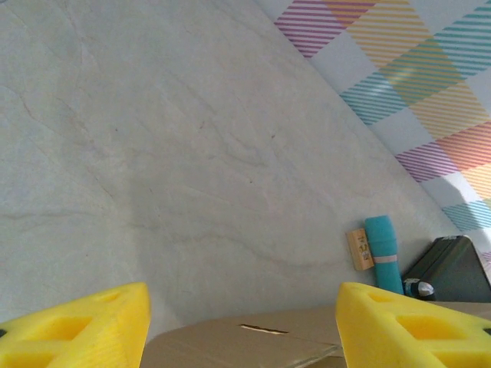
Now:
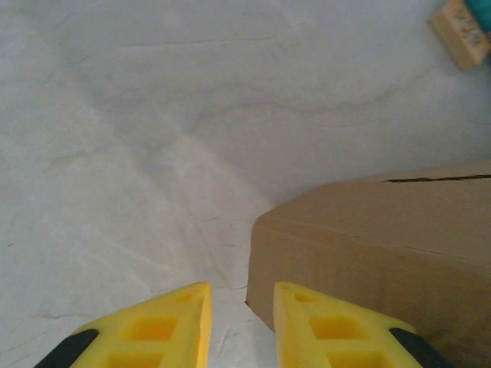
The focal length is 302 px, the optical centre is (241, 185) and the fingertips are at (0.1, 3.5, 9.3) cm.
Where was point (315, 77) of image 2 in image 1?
[271, 239]
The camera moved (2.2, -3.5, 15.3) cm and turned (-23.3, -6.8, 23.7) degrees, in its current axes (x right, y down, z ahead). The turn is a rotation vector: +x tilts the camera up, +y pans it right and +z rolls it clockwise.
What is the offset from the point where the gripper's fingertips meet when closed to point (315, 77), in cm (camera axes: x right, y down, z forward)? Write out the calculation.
Match in image 1: (271, 239)
Lens distortion: small, but the shift is too small to rely on once the turn is undone
Estimated depth ≈ 22.2 cm
Right of the camera = (x - centre x) * depth / focal length = (315 - 241) * 22.2 / 302 = 5.4 cm
Down from the camera = (y - centre y) * depth / focal length = (77 - 185) * 22.2 / 302 = -7.9 cm
From the fingertips = (right, down, depth) - fingertips = (5.4, -7.9, 22.2) - (0.1, 3.5, 9.3) = (5.3, -11.4, 12.9) cm
Between the fingers? no
